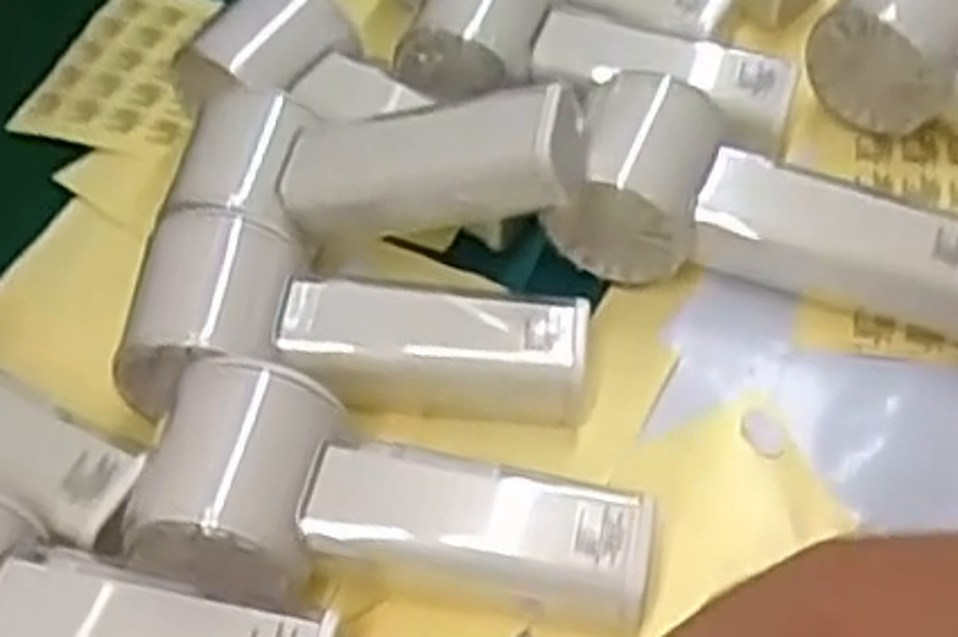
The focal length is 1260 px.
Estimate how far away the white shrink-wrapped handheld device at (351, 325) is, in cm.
41.9
